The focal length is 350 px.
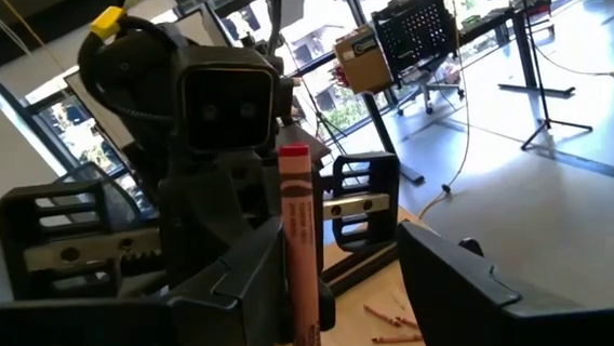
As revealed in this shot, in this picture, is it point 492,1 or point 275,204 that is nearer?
point 275,204

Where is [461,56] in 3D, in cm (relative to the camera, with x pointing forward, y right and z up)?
(374.4, 167.4, 126.2)

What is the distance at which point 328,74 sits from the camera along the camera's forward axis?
3745 millimetres

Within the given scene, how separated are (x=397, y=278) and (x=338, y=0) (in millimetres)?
3516

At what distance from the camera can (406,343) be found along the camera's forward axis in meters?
0.57

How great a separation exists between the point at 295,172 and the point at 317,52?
3.84m

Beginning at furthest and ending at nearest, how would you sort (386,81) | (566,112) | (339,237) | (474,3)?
(474,3) > (566,112) > (386,81) > (339,237)

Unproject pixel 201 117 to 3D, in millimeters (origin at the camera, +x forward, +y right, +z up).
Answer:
(173, -51, 27)

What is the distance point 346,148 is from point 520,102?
158.7cm

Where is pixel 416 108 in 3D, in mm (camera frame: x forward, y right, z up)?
(3791, 1200, 702)

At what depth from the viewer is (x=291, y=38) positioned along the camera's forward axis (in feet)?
11.91

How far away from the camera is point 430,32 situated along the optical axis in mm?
2198

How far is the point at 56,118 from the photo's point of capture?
321.0 centimetres

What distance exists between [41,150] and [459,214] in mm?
3435

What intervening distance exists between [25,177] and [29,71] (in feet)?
3.06

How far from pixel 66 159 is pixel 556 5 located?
5.58 meters

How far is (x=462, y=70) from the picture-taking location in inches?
146.15

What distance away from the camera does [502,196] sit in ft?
6.69

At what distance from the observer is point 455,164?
2535 mm

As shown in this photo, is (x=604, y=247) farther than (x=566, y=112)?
No

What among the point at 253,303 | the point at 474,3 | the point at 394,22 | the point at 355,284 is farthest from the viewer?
the point at 474,3

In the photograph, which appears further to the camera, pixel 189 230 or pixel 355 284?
pixel 355 284

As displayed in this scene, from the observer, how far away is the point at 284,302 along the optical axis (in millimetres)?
100
